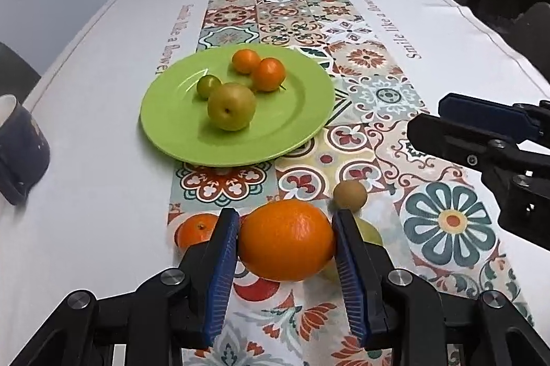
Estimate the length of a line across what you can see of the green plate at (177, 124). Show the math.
True size ≈ 21.5 cm
Edge pixels: (140, 117), (334, 93)
Size in the image = sqrt((334 - 140)^2 + (117 - 93)^2) = 195 px
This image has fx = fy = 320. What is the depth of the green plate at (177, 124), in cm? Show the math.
Depth = focal length * true size / size in the image = 320 * 21.5 / 195 = 35.3 cm
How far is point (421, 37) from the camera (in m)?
0.503
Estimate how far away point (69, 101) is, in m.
0.389
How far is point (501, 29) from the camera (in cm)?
175.0
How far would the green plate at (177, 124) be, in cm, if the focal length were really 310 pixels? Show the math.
Depth = focal length * true size / size in the image = 310 * 21.5 / 195 = 34.2 cm
